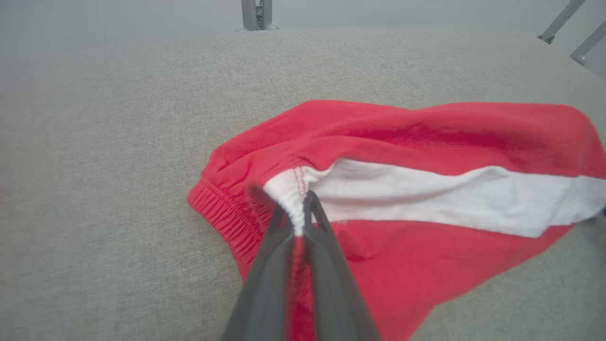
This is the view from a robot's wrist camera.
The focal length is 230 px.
From the camera's point of view, how much farther is the surface at (153, 67) than the surface at (185, 278)? No need to be exact. Write numbers in words. Answer: ten centimetres
Can you tell how far the surface at (335, 195) is from the camera? No need to be exact. Write numbers in words. Answer: twelve centimetres
what depth is the surface at (146, 162) at
No need to be exact. Write numbers in words. Answer: seventeen centimetres
